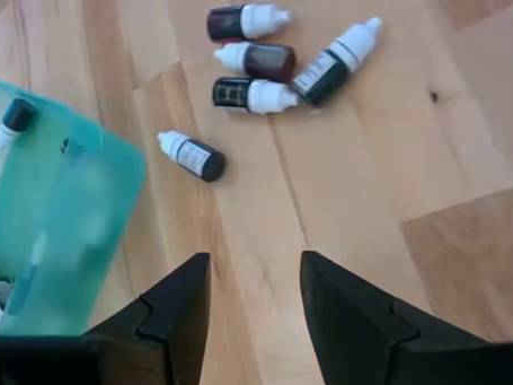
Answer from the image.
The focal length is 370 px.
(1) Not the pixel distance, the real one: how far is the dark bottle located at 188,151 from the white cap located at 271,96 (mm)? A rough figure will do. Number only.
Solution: 55
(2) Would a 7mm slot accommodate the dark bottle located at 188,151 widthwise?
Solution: No.
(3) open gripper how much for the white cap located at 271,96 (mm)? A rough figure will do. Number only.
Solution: 15
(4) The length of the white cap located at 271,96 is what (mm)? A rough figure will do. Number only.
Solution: 25
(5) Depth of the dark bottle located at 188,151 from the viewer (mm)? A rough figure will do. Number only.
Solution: 208
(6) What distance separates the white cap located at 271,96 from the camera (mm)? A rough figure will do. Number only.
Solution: 190
